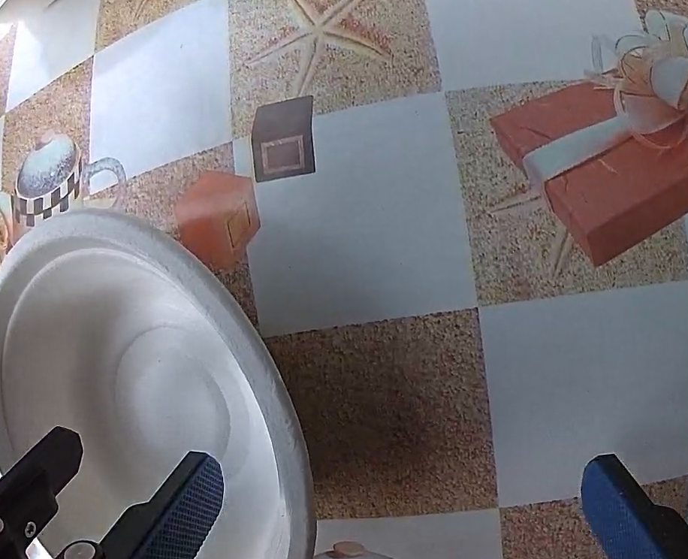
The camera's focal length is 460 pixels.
Q: Let me know the depth of the point at (243, 128).
A: 16.1 cm
Q: Give me the depth of the point at (107, 120).
A: 18.1 cm
Q: Compared with the point at (18, 430), is the point at (61, 64) farther from the camera? Answer yes or no.
A: yes
Q: Please report the distance between the lens and the point at (399, 274).
A: 14.6 cm
Q: Under 21 cm from the camera, the point at (534, 61)? Answer yes or no.
A: yes
Q: How far does the point at (488, 21) lie from the point of view of this shot?
A: 13.5 cm
Q: Determine the distance from the point at (18, 430) to the point at (61, 64).
A: 18.2 cm
